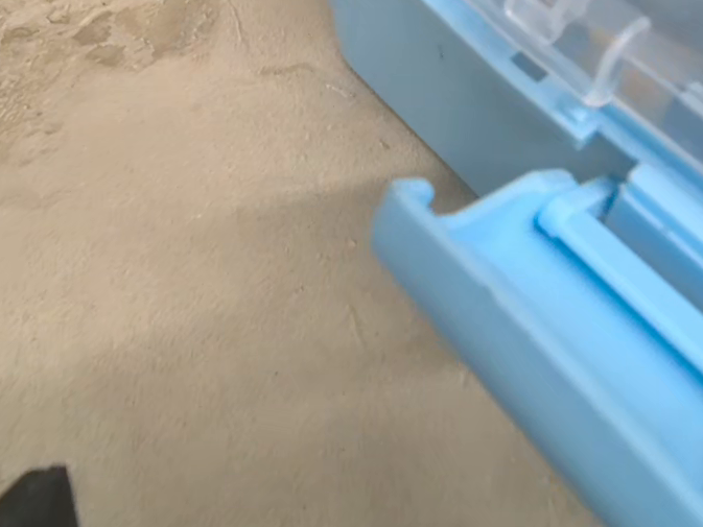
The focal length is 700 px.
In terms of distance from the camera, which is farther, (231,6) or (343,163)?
(231,6)

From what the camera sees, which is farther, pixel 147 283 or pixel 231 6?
pixel 231 6

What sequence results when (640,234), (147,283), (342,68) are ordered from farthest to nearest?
(342,68)
(147,283)
(640,234)

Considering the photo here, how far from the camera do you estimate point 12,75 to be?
0.735ft

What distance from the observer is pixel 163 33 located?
224mm

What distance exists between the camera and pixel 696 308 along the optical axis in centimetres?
10.5

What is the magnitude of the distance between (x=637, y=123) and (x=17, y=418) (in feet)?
0.500

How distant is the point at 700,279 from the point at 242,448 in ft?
0.348

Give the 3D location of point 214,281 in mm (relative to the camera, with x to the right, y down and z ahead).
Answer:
(-36, 3, 187)

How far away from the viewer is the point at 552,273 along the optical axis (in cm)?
10.4

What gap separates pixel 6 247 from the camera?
0.649 ft

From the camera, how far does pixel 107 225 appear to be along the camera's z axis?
0.197 meters

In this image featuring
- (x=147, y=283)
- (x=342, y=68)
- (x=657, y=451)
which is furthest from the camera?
(x=342, y=68)

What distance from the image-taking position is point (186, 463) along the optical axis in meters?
0.169

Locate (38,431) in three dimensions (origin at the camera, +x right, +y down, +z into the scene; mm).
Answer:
(-74, 35, 176)

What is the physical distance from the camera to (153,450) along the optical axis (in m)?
0.171

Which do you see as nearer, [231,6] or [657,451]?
[657,451]

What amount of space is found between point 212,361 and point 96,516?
3.8cm

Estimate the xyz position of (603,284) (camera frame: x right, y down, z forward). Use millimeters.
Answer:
(36, 2, 103)

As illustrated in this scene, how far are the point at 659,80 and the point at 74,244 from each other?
0.155 meters

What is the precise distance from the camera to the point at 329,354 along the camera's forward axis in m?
0.175

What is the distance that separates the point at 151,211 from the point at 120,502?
6.9 centimetres

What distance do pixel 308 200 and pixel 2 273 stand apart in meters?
0.084
